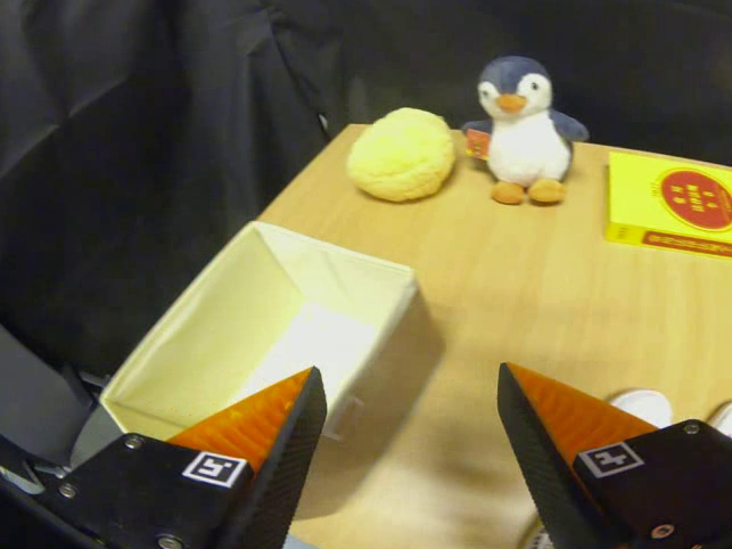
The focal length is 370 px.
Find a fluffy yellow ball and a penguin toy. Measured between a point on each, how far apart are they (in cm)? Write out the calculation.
Fluffy yellow ball: pixel (399, 164), depth ≈ 51.7 cm
Penguin toy: pixel (531, 130), depth ≈ 47.0 cm
Difference in the image plane ≈ 18.5 cm
Depth difference = 51.7 - 47.0 = 4.7 cm
Distance = sqrt(difference in the image plane^2 + depth difference^2) = sqrt(18.5^2 + 4.7^2) = 19.1 cm
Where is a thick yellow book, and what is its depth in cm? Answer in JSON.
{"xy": [688, 207], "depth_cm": 39.8}
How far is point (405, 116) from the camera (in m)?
0.563
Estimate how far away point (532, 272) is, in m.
0.430
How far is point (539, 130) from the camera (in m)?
0.468
